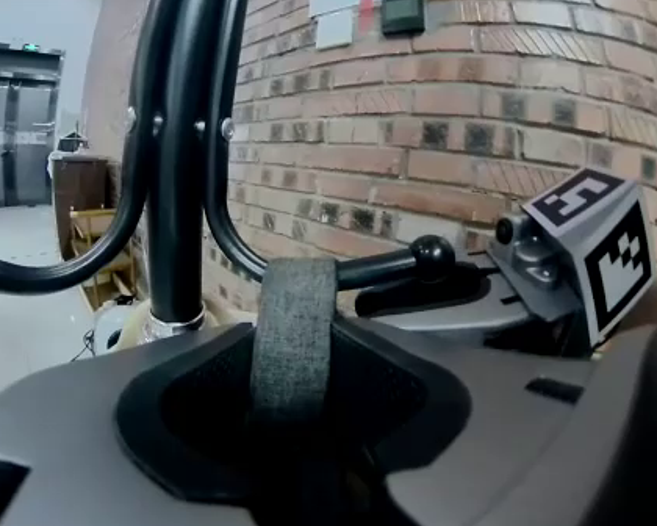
* **grey webbing strap pixel:** (294, 337)
